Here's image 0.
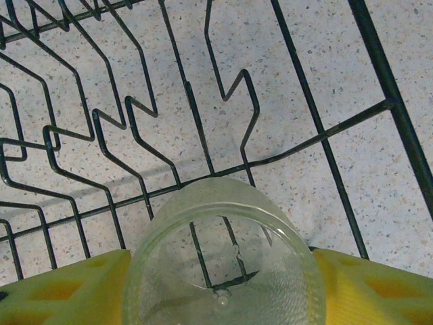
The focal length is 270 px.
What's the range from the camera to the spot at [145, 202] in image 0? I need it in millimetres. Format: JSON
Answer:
{"value_mm": 214}
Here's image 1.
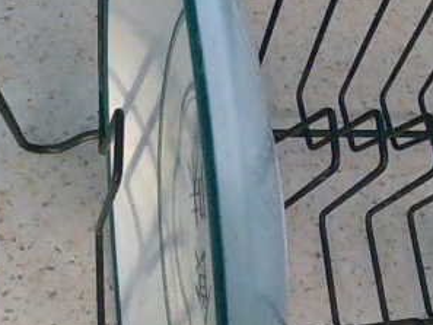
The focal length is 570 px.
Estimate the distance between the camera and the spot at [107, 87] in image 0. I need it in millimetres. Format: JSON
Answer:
{"value_mm": 221}
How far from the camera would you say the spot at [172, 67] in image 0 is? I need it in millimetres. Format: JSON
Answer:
{"value_mm": 222}
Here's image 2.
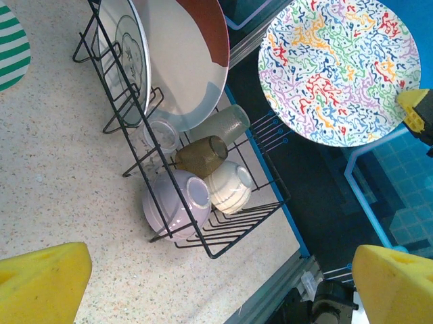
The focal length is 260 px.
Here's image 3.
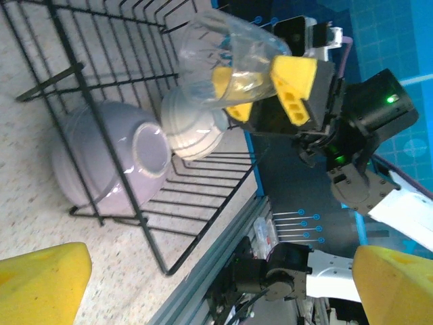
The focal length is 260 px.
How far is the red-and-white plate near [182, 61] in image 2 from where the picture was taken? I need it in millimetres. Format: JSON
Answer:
{"value_mm": 421}
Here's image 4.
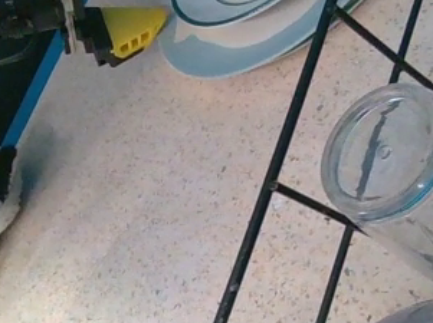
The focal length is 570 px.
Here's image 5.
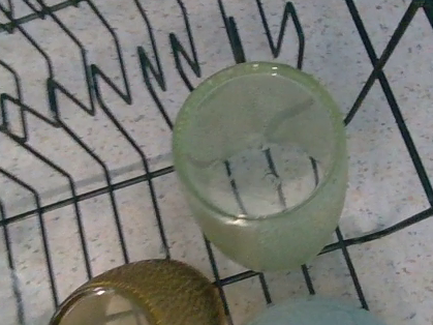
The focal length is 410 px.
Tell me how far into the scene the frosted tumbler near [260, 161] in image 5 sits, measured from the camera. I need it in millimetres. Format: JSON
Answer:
{"value_mm": 275}
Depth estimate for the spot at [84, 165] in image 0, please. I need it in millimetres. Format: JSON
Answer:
{"value_mm": 217}
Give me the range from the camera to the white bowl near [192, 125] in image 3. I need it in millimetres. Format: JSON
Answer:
{"value_mm": 354}
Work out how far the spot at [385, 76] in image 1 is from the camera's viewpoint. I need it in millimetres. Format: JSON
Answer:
{"value_mm": 344}
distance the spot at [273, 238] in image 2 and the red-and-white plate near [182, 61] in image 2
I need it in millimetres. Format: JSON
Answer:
{"value_mm": 496}
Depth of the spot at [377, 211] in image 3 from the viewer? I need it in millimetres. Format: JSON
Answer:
{"value_mm": 335}
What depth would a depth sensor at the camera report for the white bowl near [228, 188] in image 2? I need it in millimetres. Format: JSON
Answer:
{"value_mm": 506}
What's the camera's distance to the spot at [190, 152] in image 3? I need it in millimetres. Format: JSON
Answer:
{"value_mm": 376}
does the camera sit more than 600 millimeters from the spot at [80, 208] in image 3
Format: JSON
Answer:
{"value": false}
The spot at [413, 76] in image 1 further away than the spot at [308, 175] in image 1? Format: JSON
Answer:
{"value": true}
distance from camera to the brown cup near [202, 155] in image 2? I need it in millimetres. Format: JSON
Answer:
{"value_mm": 466}
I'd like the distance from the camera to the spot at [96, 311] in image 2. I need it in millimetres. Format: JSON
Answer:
{"value_mm": 298}
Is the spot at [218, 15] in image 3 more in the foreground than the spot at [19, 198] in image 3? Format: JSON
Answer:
{"value": true}
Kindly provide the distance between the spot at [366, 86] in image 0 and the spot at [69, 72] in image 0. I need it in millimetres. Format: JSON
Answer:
{"value_mm": 251}
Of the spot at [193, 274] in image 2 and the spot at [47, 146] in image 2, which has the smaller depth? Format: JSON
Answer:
{"value": "spot at [47, 146] in image 2"}
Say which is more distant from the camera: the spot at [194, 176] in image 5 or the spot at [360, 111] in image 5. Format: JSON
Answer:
{"value": "spot at [360, 111] in image 5"}
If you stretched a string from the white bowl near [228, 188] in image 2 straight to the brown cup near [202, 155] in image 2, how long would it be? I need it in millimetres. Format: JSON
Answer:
{"value_mm": 87}
